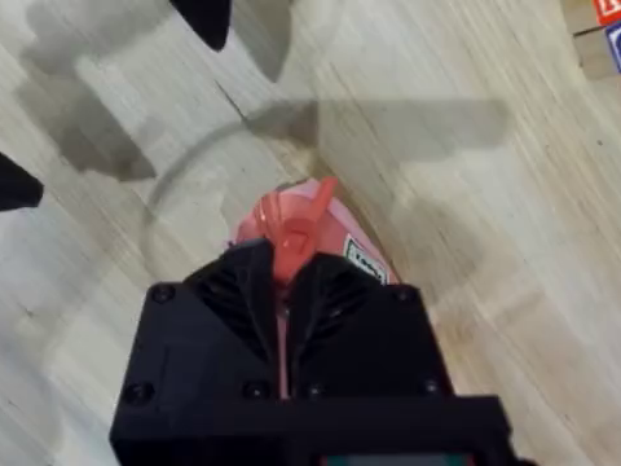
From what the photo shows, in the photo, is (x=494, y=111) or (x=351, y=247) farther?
(x=494, y=111)

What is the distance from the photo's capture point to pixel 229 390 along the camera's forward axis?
0.13 meters

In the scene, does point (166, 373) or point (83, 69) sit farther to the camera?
point (83, 69)

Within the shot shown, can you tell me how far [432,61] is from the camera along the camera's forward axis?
31.1 centimetres

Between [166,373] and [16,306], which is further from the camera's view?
[16,306]

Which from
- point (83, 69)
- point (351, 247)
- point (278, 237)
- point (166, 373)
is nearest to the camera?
point (166, 373)

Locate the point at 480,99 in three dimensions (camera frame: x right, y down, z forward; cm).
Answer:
(11.2, -8.9, 31.9)

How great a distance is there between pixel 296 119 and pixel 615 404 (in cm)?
32.7

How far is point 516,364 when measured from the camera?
36.8cm

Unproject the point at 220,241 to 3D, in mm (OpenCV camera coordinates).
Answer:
(-63, 6, 329)

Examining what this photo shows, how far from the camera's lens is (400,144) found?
1.058ft

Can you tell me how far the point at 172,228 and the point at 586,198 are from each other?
0.947 feet

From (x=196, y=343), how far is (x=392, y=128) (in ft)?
0.74

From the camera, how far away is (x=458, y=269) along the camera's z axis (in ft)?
1.14

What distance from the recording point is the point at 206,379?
0.13 metres

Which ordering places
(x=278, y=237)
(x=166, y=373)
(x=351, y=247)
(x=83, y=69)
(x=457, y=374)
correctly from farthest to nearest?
(x=457, y=374), (x=83, y=69), (x=351, y=247), (x=278, y=237), (x=166, y=373)

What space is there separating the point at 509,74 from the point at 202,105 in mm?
202

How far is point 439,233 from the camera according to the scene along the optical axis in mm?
339

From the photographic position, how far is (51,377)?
34.5cm

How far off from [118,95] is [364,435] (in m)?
0.27

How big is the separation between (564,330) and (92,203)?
35.3 centimetres

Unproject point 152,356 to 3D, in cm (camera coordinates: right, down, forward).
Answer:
(-4.7, 3.7, 13.8)

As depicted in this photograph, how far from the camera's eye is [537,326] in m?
0.36
